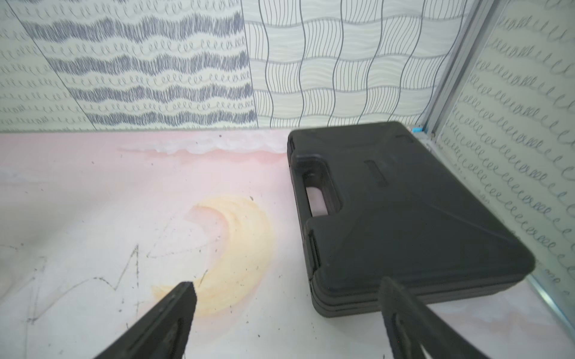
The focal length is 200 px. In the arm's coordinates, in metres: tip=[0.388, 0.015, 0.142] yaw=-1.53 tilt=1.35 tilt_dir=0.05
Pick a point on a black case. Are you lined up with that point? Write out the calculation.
Black case: at (406, 226)
Where the gripper would land, going straight down: (289, 357)
Gap right in the image ≈ 0.111 m
Gap up in the image ≈ 0.078 m
Image right, in the arm's axes = (cos(yaw), sin(yaw)) = (cos(-1.53), sin(-1.53)) = (0.041, -0.999)
Image up, in the arm's axes = (-sin(yaw), cos(yaw)) = (0.999, 0.041)
Move = gap right × image right + gap up × image up = 0.111 × (0.041, -0.999) + 0.078 × (0.999, 0.041) = (0.082, -0.108) m
Goal = tip + move = (0.388, 0.015) + (0.082, -0.108) = (0.470, -0.093) m
Distance to move = √(0.082² + (-0.108)²) = 0.136 m
Lined up (within 0.02 m)? 0.136 ≥ 0.02, so no
